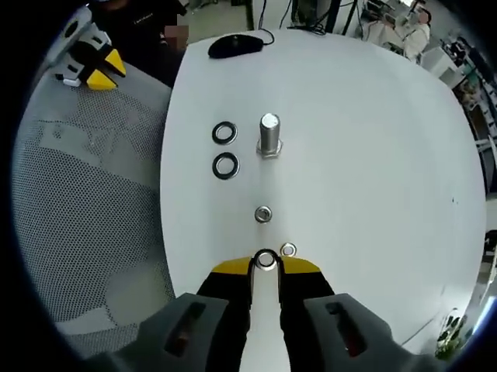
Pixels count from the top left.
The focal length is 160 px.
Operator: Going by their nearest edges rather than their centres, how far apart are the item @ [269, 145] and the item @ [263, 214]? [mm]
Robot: ~56 millimetres
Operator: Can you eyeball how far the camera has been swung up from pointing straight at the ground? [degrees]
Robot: ~12°
